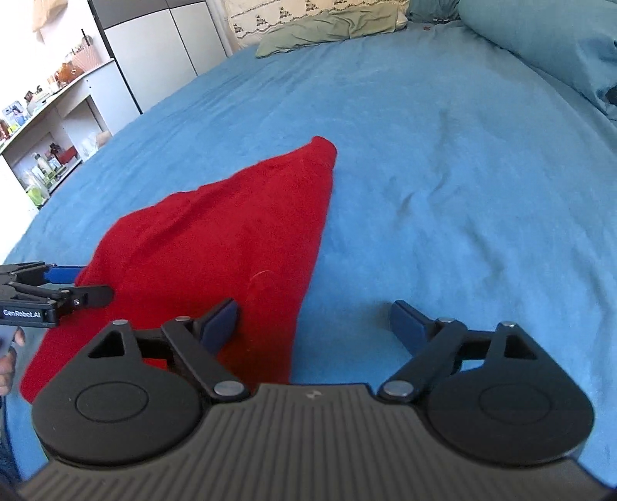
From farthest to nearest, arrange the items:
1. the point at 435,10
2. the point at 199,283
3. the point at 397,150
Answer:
1. the point at 435,10
2. the point at 397,150
3. the point at 199,283

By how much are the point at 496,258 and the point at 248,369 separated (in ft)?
0.468

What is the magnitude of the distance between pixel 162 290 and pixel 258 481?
0.464 feet

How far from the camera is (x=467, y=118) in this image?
0.257 metres

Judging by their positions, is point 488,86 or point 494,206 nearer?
point 494,206

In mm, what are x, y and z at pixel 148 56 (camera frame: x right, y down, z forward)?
(-850, -925, 1044)

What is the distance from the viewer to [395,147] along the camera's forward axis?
254 millimetres

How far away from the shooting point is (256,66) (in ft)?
3.024

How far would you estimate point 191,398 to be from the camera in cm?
5.1

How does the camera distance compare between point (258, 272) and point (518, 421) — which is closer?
point (518, 421)

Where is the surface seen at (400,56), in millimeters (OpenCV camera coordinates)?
(181, -406, 524)

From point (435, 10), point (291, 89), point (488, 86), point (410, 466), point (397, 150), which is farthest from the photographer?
point (435, 10)

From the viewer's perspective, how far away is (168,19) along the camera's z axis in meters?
1.091

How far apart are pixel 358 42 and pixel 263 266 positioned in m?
0.970

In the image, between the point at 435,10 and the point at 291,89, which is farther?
the point at 435,10

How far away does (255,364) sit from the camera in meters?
0.118

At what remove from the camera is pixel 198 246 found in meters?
0.163

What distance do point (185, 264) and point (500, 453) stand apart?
16.7 centimetres

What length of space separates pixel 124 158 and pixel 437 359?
0.699m

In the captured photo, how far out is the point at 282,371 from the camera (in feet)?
0.383

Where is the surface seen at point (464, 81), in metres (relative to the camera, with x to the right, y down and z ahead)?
(0.212, -0.233, 0.335)

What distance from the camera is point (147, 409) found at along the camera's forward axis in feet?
0.146

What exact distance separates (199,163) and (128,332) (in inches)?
13.08
